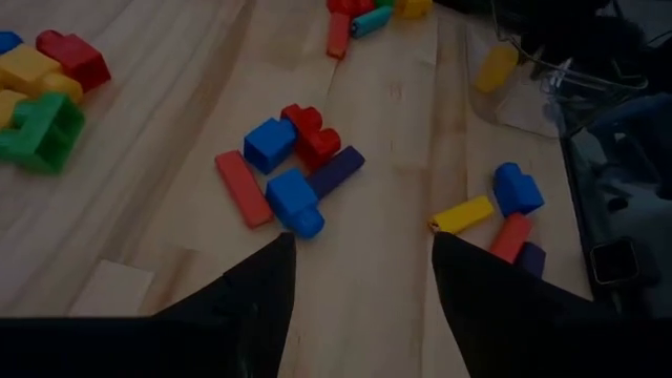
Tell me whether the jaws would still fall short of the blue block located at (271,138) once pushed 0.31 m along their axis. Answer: no
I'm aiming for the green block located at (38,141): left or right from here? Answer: left
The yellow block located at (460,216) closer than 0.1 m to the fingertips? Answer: no
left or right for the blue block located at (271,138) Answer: left
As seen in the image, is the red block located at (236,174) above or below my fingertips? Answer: above
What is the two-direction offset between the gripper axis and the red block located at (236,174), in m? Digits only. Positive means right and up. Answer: -0.105, -0.036
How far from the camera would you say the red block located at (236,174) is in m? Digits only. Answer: 0.313
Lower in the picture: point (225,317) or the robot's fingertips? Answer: point (225,317)
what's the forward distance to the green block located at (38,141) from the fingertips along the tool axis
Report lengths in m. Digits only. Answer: 0.165
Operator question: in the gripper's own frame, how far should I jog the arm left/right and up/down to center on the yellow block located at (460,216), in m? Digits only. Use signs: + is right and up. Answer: 0.117, -0.090
